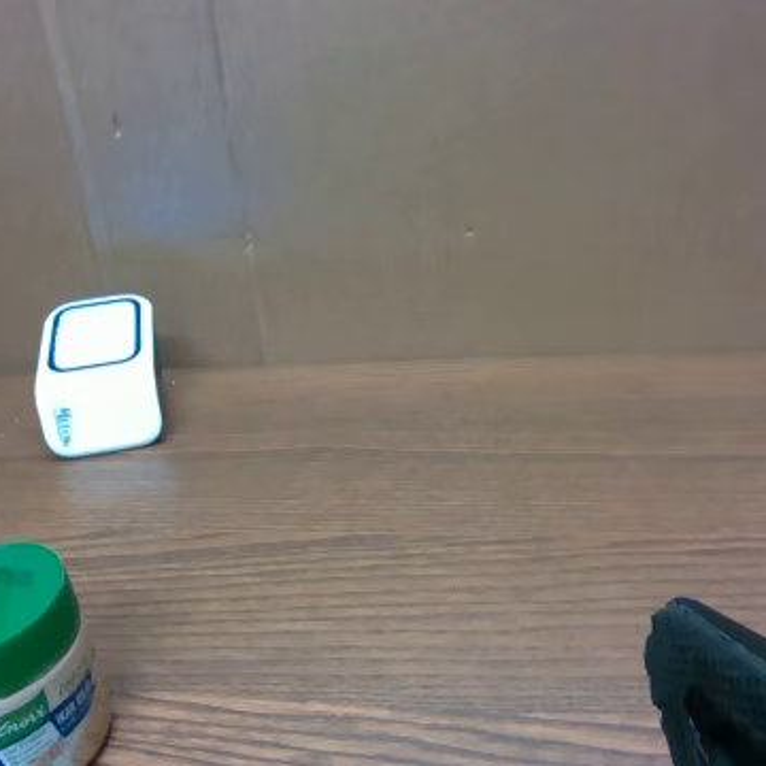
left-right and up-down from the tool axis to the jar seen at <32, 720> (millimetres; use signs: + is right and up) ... -110, -153
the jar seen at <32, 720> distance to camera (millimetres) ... 259
